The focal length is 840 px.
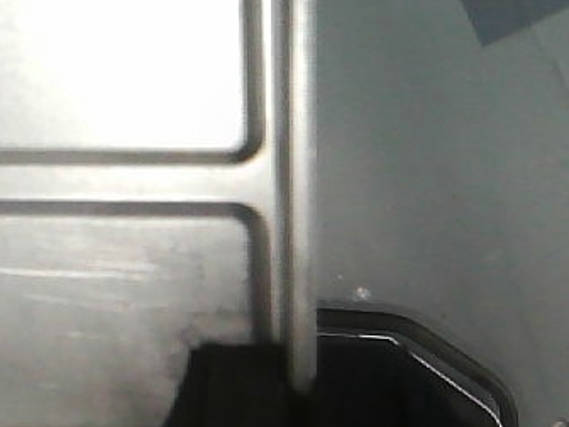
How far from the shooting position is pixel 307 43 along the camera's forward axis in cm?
11.1

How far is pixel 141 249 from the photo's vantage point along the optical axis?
0.124 m

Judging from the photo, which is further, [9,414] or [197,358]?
[9,414]

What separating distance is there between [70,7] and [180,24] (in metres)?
0.015

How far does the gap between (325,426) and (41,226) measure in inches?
2.19

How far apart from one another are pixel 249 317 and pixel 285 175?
2.3 cm

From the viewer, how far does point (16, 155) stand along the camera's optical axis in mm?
121

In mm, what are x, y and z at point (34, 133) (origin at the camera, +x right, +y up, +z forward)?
(-36, 12, 119)

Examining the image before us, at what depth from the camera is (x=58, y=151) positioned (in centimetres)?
12.0

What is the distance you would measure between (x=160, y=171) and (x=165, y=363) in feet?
0.099

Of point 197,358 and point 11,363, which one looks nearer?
point 197,358

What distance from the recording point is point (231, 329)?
12.5cm

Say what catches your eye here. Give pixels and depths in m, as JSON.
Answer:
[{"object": "silver tray", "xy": [2, 36], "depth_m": 0.115}]

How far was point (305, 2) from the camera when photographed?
110 mm

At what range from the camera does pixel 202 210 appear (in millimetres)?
120

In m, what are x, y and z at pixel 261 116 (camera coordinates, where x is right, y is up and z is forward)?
(-0.003, 0.013, 0.115)

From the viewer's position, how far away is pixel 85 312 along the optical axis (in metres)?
0.127
